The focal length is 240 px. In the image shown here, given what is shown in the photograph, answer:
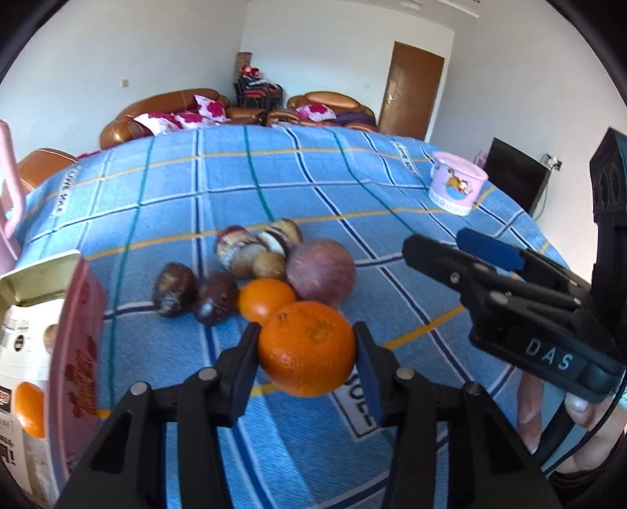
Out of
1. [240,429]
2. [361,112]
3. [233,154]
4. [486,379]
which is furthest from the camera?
[361,112]

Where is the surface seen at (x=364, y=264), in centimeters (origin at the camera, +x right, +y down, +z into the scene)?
(5.3, -0.3, 21.4)

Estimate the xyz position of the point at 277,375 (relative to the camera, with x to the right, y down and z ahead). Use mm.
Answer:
(-12, 45, 93)

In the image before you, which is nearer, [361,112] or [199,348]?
[199,348]

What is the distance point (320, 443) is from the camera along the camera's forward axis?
0.104 m

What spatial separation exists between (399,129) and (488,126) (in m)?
1.720

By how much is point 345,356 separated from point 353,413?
0.175ft

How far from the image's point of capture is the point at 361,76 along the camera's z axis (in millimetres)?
2932

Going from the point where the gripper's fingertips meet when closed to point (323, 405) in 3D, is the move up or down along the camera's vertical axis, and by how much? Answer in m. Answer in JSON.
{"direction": "down", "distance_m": 0.045}

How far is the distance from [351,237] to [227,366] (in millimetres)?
193

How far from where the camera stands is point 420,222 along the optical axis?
287 millimetres

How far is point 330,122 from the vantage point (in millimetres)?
2797

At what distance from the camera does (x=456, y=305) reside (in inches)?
7.33

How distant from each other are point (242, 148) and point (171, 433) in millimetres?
356

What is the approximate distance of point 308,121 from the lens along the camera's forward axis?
2734 millimetres

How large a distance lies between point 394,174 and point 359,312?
0.315 meters

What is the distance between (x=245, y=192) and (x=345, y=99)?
149.55 inches

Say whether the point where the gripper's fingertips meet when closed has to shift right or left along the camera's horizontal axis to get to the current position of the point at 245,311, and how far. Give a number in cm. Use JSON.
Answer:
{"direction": "left", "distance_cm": 3.8}

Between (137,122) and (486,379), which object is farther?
(137,122)

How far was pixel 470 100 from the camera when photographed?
7.209 ft

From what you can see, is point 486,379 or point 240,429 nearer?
point 240,429

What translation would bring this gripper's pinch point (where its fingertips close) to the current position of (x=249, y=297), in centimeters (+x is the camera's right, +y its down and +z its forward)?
(-3.5, -1.7, 1.4)

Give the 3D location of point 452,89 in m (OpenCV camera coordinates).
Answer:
(2.363, -2.886, 2.515)

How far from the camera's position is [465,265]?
95mm

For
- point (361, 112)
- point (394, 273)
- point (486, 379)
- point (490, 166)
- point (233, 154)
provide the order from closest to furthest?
point (486, 379)
point (394, 273)
point (233, 154)
point (490, 166)
point (361, 112)

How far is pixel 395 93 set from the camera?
3041 millimetres

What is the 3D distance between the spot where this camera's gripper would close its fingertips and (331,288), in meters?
0.033
